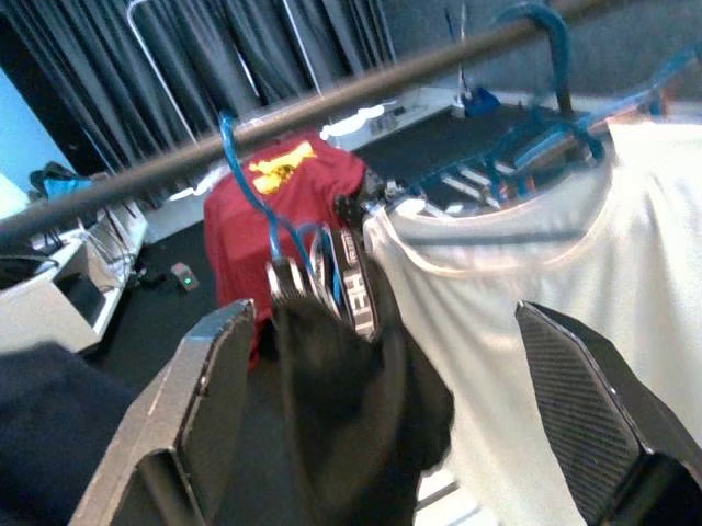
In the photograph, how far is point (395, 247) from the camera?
0.367 metres

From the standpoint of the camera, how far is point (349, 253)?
0.386 meters

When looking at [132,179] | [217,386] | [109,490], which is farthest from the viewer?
[132,179]

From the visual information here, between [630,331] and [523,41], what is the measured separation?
0.233 meters

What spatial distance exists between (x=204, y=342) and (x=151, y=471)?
0.025m

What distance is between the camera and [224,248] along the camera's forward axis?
3.356 feet

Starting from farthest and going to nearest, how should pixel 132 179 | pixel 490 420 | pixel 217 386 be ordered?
pixel 490 420 > pixel 132 179 > pixel 217 386

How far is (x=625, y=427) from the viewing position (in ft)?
0.229

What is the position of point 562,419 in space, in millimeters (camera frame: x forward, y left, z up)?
(92, -44, -34)

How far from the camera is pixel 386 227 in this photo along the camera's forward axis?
37.5 centimetres

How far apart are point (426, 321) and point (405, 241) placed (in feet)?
0.232

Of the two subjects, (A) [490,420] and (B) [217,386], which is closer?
(B) [217,386]

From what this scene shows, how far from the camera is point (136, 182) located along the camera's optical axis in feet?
0.956

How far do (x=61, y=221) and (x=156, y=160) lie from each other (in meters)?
0.072

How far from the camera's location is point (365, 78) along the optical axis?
0.324 meters

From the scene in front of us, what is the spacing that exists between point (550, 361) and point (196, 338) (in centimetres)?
7.6

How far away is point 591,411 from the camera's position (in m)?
0.080

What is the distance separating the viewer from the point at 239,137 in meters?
0.301

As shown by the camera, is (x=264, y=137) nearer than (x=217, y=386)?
No

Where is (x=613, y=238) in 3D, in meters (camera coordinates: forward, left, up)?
(0.287, -0.172, 0.013)

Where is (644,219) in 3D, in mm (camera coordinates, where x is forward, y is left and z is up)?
(274, -183, 24)

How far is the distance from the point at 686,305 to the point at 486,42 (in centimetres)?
22.9
